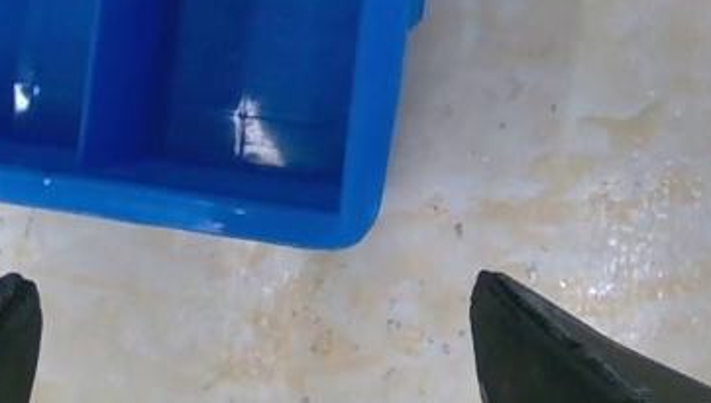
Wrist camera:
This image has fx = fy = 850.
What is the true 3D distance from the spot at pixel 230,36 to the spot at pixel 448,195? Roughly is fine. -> 96 mm.
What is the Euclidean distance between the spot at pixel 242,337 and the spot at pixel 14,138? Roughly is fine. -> 113 mm.
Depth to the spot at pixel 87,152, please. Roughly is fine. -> 249 mm.
